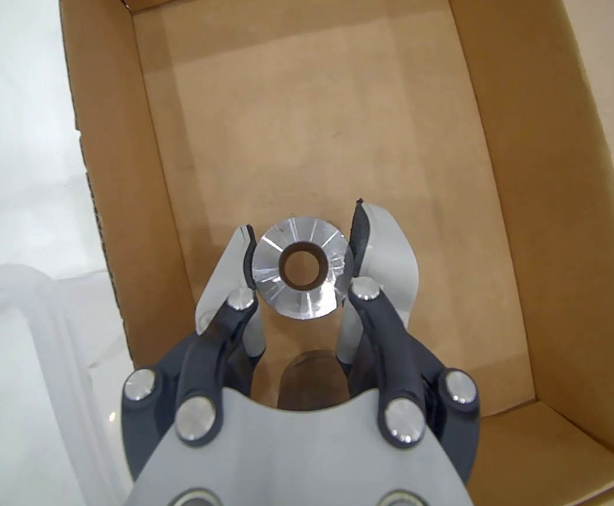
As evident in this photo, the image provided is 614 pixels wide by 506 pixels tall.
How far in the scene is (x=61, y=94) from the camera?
162 millimetres

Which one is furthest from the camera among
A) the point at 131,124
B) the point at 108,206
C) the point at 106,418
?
the point at 106,418

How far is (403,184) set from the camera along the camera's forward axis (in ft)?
0.549

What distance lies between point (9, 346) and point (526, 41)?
1.156 feet

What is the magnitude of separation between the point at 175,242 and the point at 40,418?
15.5 cm

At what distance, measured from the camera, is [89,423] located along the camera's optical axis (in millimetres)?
184

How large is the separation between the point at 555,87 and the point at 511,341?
0.151 metres

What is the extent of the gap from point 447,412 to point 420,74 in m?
0.180

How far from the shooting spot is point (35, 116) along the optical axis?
0.164 metres

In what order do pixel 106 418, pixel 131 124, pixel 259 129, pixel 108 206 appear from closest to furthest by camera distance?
1. pixel 108 206
2. pixel 131 124
3. pixel 259 129
4. pixel 106 418

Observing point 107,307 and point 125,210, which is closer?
point 125,210

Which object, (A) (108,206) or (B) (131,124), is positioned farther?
(B) (131,124)

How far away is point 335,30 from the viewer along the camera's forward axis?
0.156 metres

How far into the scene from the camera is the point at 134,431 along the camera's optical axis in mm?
66

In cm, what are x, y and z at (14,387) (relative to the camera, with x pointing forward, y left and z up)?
(18.0, 19.4, -9.0)

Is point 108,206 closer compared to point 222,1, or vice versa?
point 108,206

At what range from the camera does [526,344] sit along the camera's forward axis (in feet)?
0.587

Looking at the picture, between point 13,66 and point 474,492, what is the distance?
37.0cm

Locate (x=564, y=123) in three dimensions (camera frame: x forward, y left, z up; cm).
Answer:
(11.6, -12.2, 6.0)

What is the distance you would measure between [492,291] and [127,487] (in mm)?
272

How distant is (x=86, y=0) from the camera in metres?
0.112

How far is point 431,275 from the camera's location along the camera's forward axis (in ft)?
0.569

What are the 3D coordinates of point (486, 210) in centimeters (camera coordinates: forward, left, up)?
(17.0, -11.3, 2.6)
